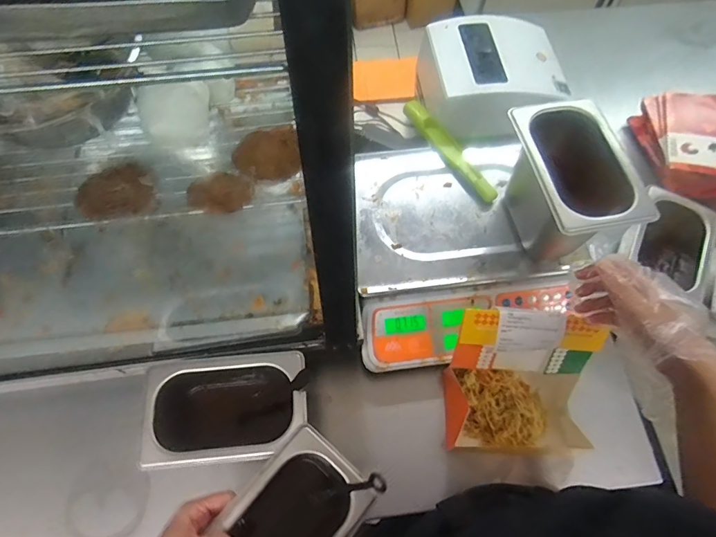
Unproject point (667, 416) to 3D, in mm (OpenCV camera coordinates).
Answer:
(309, 148, 433)

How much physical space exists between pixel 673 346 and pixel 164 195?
58.9 centimetres

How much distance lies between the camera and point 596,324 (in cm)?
49.8

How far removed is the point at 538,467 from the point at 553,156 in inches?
16.94

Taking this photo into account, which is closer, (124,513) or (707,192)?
(124,513)

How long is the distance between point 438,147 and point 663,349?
0.406 m

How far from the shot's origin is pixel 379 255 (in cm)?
59.2

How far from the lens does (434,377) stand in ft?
2.107

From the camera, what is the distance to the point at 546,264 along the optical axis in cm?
59.9

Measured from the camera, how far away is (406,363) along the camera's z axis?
597 mm

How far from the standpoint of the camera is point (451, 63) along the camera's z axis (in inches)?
27.19

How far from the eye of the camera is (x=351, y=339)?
519mm

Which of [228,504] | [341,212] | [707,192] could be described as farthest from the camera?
[707,192]

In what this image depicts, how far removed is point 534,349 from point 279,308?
0.320 m

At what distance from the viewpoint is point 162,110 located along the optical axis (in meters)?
0.506

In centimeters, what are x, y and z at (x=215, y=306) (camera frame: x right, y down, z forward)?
(-17.5, 4.7, 53.4)

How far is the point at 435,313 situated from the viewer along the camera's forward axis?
0.593 m

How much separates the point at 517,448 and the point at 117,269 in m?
0.571

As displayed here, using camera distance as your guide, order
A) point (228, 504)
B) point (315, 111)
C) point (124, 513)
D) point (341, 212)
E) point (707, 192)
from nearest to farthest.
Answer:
point (315, 111) → point (341, 212) → point (228, 504) → point (124, 513) → point (707, 192)

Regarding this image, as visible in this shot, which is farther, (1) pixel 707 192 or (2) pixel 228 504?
(1) pixel 707 192

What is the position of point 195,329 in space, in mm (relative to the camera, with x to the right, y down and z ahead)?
(-192, 72, 512)

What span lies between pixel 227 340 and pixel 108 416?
0.844 ft

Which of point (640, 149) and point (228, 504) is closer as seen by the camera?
point (228, 504)
